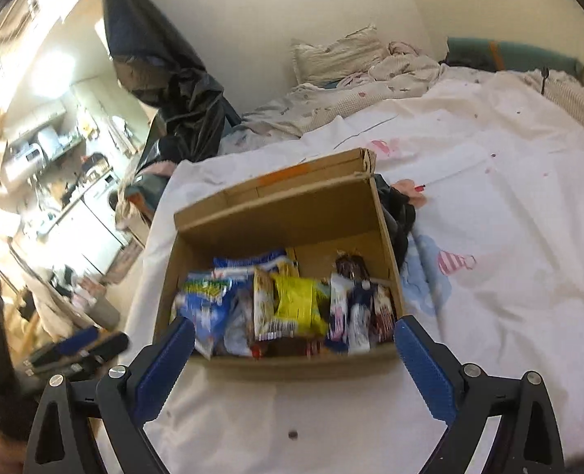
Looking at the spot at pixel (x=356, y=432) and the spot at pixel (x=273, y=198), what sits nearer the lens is the spot at pixel (x=356, y=432).
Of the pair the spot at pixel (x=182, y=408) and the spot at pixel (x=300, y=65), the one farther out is the spot at pixel (x=300, y=65).
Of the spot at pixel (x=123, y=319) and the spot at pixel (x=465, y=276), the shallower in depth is the spot at pixel (x=465, y=276).
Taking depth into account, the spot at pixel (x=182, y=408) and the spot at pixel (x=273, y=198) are 0.316 m apart.
